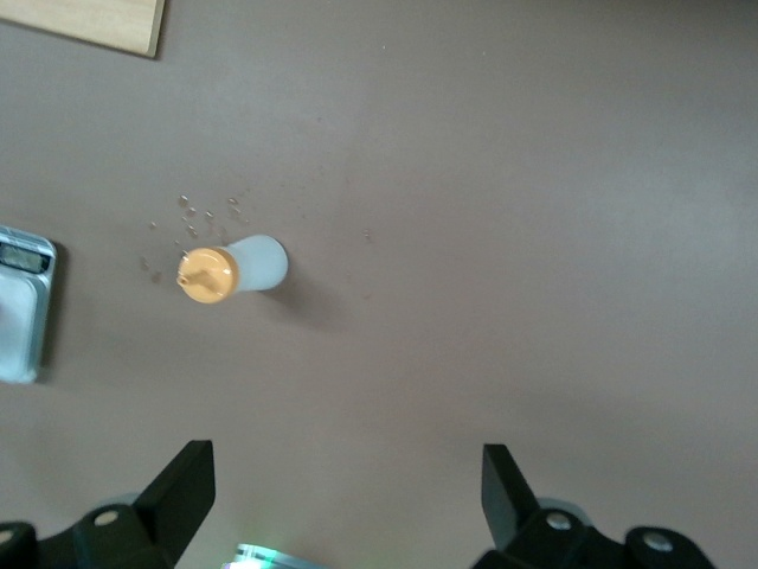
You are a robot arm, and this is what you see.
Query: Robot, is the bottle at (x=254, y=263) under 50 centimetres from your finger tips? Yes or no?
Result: yes
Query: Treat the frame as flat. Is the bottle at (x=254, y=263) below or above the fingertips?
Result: above
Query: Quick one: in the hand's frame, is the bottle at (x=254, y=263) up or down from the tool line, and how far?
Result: up 4.5 centimetres
